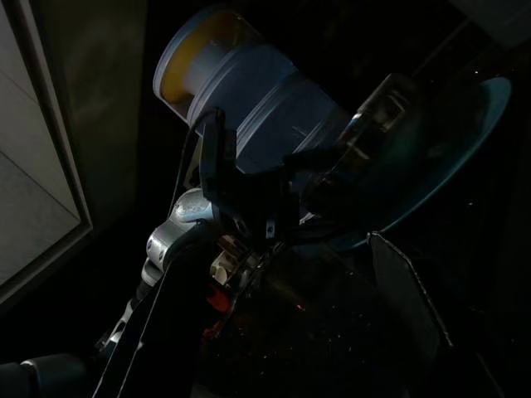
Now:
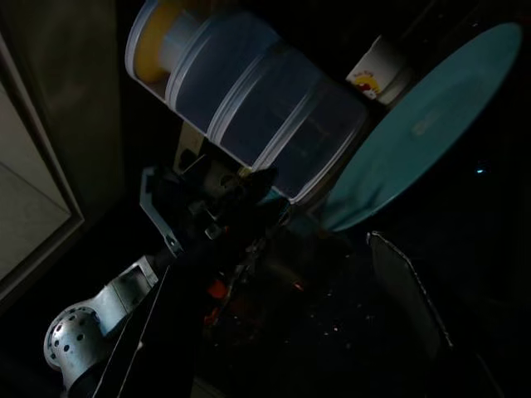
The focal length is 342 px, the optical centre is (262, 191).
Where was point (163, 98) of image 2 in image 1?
[184, 117]
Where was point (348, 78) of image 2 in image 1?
[360, 108]
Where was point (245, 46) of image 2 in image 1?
[265, 75]
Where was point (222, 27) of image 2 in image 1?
[245, 57]
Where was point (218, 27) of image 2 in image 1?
[241, 57]
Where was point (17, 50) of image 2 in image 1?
[56, 66]
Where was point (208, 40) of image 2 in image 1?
[232, 67]
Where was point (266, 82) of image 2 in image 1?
[282, 109]
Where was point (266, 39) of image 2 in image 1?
[285, 70]
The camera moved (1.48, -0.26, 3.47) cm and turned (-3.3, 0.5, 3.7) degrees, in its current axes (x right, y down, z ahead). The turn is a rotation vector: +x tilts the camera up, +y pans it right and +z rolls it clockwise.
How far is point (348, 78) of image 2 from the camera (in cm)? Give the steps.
In image 1: (360, 108)
Lens distortion: small
Corrected for the turn = (360, 108) rotated by (3.3, -0.5, -3.7) degrees = (352, 81)
Disparity in x = 352 - 348 = 4 px, too small to triangulate
Depth: about 61.1 cm
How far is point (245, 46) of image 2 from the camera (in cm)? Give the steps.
In image 1: (265, 75)
Lens distortion: small
Corrected for the turn = (265, 75) rotated by (3.3, -0.5, -3.7) degrees = (254, 53)
Disparity in x = 254 - 245 = 9 px, too small to triangulate
Depth: about 60.2 cm
